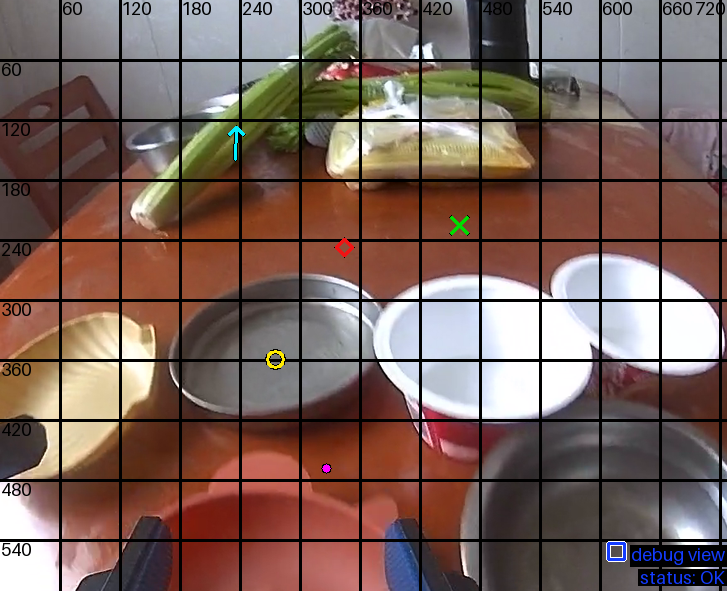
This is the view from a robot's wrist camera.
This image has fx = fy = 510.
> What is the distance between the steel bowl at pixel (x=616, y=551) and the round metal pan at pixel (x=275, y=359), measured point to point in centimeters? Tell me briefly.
Around 23.2 centimetres.
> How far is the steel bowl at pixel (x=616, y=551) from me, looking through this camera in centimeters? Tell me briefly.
19.8 centimetres or so.
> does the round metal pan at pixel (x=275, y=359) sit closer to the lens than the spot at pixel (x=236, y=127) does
Yep
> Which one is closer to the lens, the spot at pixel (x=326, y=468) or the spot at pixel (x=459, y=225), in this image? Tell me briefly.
The spot at pixel (x=326, y=468).
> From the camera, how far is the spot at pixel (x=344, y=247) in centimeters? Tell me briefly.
Close to 44.3 centimetres.
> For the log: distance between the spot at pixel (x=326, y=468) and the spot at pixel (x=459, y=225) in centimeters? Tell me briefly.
Around 28.3 centimetres.
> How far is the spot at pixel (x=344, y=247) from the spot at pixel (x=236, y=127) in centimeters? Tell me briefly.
Roughly 22.7 centimetres in a straight line.
